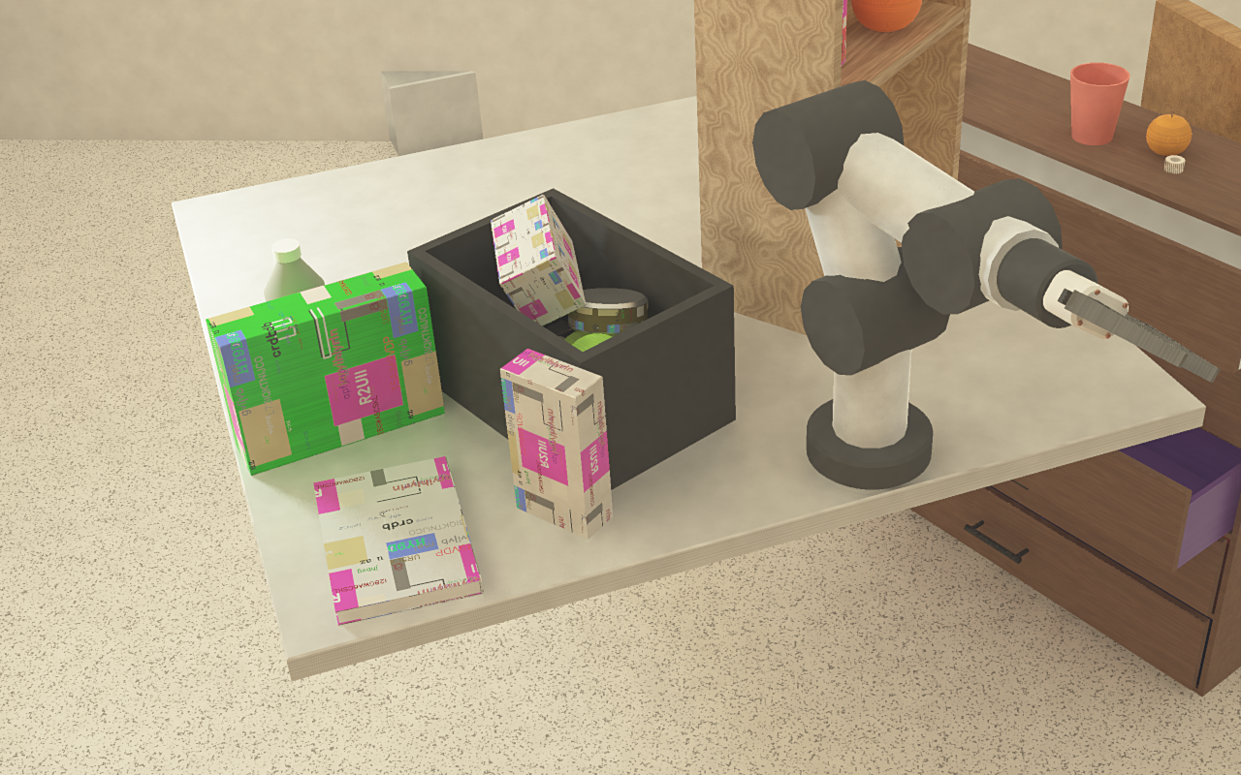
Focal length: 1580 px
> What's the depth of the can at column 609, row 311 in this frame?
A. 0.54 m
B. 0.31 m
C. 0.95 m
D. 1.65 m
D
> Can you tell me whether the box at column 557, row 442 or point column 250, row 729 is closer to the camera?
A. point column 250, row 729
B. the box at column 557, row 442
B
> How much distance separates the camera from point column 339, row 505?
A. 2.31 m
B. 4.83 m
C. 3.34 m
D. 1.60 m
D
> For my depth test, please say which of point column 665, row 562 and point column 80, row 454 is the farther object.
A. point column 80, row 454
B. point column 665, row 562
A
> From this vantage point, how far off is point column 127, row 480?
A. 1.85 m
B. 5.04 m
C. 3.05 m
C
